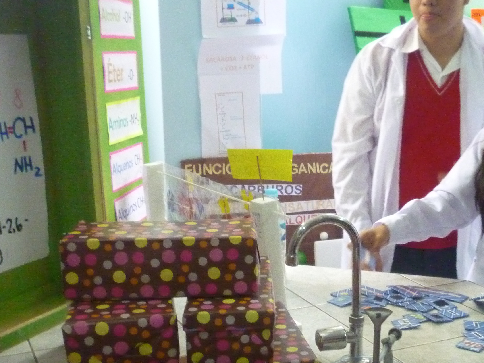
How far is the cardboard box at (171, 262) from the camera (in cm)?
121.8
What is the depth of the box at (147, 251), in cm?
121.8
